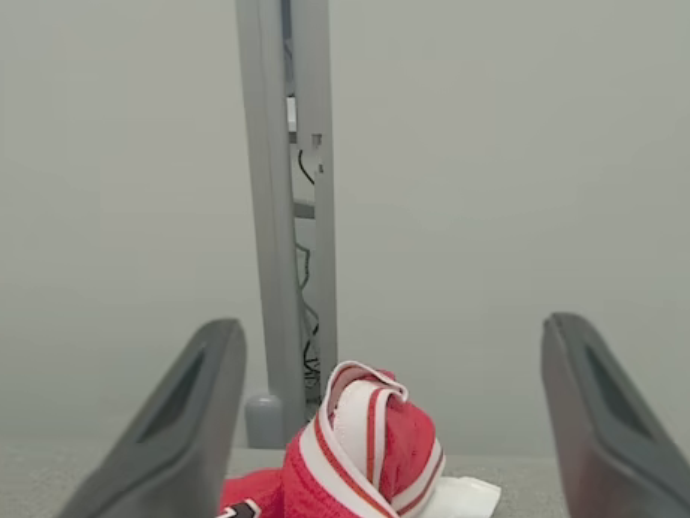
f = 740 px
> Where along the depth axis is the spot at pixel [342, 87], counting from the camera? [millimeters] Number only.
632
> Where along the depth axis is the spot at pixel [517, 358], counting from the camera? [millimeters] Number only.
717
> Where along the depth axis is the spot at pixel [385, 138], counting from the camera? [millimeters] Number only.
645
